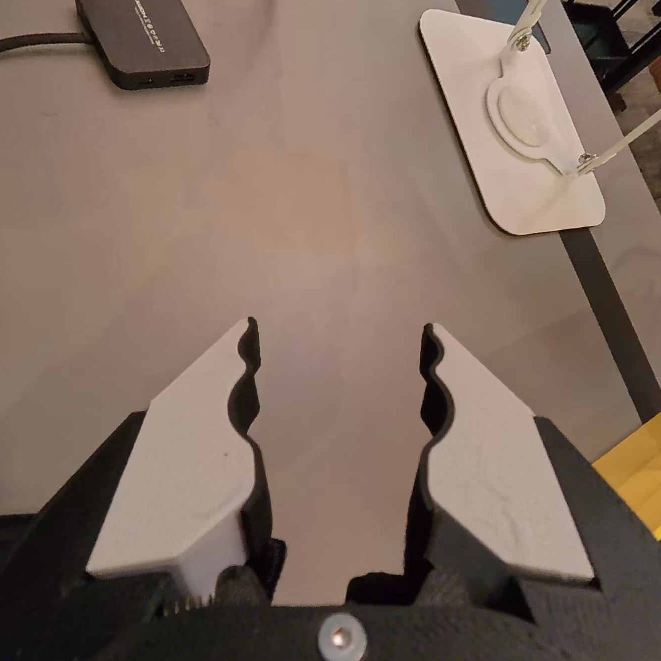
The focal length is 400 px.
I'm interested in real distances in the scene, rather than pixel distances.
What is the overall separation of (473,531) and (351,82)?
354mm

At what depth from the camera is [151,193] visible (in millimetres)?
246

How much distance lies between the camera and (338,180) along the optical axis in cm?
30.1

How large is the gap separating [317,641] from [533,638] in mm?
27

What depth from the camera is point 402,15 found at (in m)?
0.383

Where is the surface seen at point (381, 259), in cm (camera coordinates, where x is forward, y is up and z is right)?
(29.4, 4.9, 3.7)

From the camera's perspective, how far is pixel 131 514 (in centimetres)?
6.7

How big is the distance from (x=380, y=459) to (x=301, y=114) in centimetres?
25.0

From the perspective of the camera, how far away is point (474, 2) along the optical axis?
433 millimetres

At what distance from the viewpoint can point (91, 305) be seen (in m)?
0.215

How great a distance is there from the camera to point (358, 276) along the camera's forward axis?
0.927 feet

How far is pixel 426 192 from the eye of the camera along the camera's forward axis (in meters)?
0.331

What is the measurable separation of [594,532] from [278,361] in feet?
0.640

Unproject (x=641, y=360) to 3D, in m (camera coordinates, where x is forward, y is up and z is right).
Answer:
(0.374, -0.030, 0.298)

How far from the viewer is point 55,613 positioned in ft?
0.174

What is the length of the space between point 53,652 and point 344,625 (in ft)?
0.123

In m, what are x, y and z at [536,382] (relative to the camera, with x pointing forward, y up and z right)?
(0.315, -0.043, 0.166)
